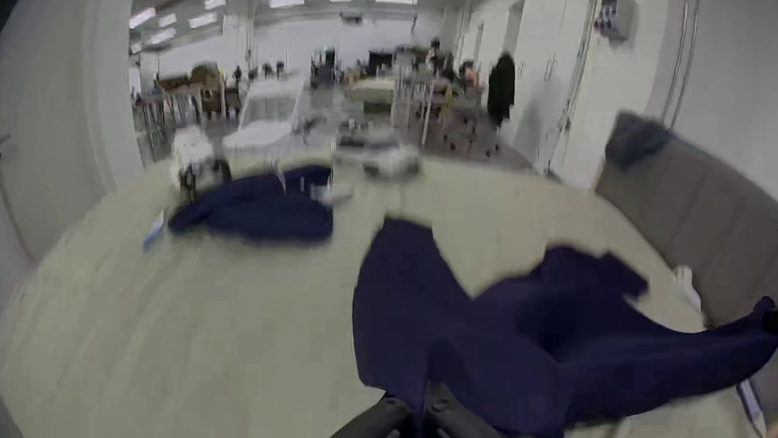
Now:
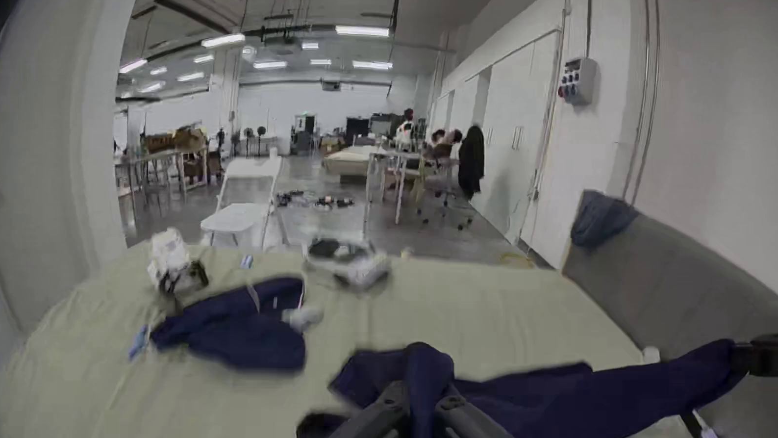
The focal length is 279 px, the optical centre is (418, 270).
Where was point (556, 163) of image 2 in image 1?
[589, 95]
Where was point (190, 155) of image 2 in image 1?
[207, 92]
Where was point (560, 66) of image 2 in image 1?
[596, 3]
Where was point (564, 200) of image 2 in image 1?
[596, 129]
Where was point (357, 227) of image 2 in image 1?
hidden
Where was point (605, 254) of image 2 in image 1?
[639, 173]
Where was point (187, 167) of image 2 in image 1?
[204, 103]
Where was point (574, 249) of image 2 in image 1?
[608, 167]
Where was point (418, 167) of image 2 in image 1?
[446, 95]
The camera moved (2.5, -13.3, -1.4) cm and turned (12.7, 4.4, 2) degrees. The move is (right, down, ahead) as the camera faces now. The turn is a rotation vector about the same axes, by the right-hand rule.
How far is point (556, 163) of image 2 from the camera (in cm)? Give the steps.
In image 1: (589, 95)
Lens distortion: too large to triangulate
Depth by eye ~ 215.6 cm
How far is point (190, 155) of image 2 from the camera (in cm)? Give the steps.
In image 1: (207, 92)
Lens distortion: too large to triangulate
Depth by eye ~ 372.5 cm
